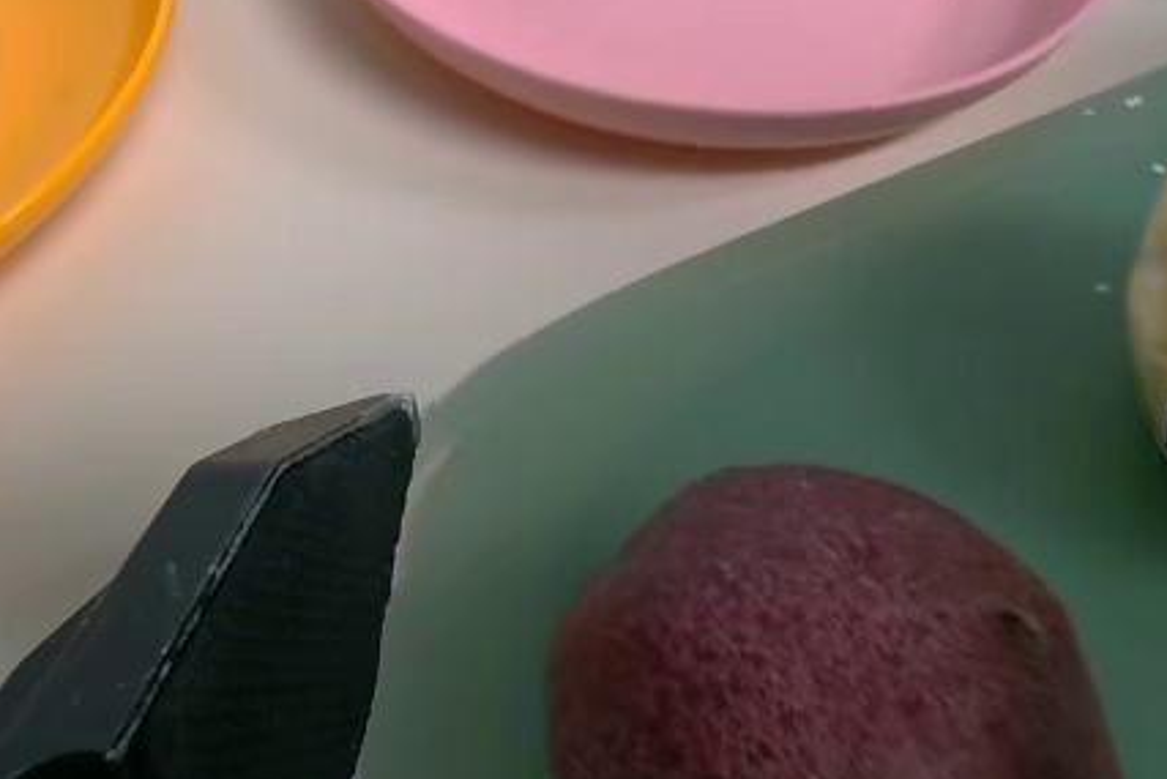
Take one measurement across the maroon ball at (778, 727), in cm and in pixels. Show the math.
Actual size ≈ 5.6 cm
Opposite edges: (547, 727), (1105, 727)
Size in the image = 1105 - 547 = 558 px
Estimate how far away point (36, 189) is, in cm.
18.6
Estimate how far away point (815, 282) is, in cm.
20.2
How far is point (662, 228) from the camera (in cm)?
21.1
